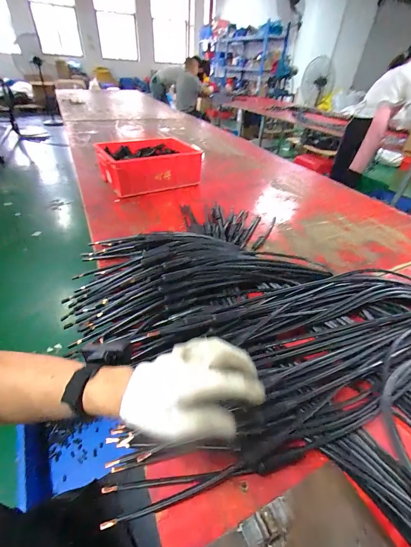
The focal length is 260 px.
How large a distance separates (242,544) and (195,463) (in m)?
0.107

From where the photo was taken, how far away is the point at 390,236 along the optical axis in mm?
972

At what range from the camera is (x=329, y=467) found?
381mm

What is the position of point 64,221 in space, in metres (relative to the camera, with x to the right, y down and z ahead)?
(-1.305, -0.478, 2.374)

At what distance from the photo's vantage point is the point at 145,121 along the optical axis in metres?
2.100

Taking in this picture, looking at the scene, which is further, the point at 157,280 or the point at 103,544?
the point at 157,280

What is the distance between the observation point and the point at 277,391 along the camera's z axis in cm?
42.7

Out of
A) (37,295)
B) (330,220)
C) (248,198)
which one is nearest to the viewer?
(330,220)

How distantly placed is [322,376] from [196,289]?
300 mm

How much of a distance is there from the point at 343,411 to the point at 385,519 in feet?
0.435

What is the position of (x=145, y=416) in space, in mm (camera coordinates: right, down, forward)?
(-68, 163, 292)

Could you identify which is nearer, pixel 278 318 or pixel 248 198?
pixel 278 318

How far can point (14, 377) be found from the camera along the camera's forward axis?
345 mm

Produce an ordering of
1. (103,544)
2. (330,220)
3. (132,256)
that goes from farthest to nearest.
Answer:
(330,220) → (132,256) → (103,544)

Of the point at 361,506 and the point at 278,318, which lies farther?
the point at 278,318

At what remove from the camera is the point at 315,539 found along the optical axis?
32.5 centimetres

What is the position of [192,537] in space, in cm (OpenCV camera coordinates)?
(-1.6, 32.9, 32.1)

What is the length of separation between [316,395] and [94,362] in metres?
0.356

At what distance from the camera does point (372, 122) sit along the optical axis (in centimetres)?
206.4

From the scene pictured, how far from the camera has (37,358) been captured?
14.53 inches

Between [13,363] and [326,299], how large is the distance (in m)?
0.600

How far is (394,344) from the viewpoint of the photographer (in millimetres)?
517

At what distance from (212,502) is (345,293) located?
0.496 metres
